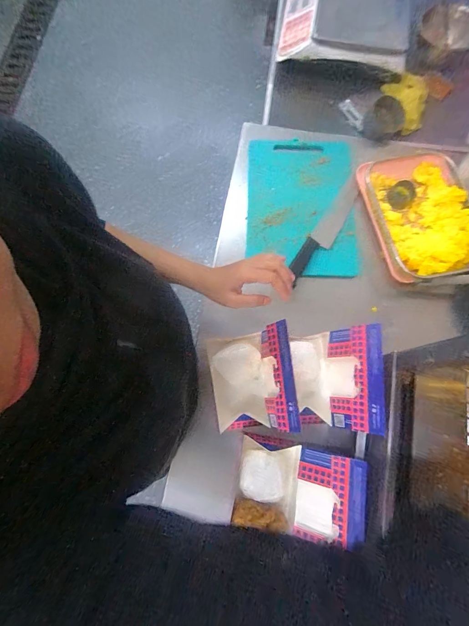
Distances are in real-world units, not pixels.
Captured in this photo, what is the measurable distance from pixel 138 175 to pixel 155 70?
0.833m

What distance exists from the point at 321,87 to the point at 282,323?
2.369 ft

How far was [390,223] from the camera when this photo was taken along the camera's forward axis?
26.23 inches

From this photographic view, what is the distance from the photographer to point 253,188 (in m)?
0.746

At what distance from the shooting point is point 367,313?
655mm

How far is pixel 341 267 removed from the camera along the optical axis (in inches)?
26.95

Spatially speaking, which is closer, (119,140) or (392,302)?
(392,302)

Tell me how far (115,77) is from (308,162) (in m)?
1.723

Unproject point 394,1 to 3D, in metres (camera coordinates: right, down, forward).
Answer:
(0.433, -0.844, 0.835)

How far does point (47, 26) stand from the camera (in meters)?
1.673

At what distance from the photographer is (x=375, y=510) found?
0.443m

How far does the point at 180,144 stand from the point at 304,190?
1269 millimetres

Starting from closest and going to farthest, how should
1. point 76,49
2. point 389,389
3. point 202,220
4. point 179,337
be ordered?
point 179,337
point 389,389
point 202,220
point 76,49

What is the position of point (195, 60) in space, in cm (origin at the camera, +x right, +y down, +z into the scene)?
(-23.9, -154.7, 189.1)

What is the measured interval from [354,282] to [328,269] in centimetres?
6.5

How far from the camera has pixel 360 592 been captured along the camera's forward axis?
1.284ft

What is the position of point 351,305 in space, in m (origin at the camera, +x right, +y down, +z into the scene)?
(0.251, -0.016, 0.661)

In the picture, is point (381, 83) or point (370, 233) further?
point (381, 83)

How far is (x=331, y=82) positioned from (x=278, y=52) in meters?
0.163

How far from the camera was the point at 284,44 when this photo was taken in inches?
31.84

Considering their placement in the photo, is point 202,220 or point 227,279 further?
point 202,220

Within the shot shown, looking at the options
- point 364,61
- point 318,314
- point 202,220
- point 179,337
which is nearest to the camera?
point 179,337

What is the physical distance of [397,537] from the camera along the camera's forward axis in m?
0.414
